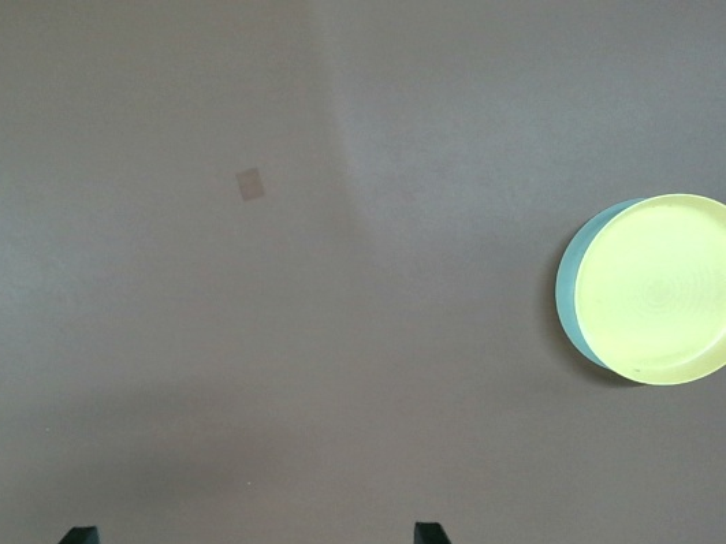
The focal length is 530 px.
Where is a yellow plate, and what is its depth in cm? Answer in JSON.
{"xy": [651, 274], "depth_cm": 53.3}
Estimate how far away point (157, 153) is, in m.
0.541
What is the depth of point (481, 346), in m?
0.556
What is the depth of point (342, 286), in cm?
55.2
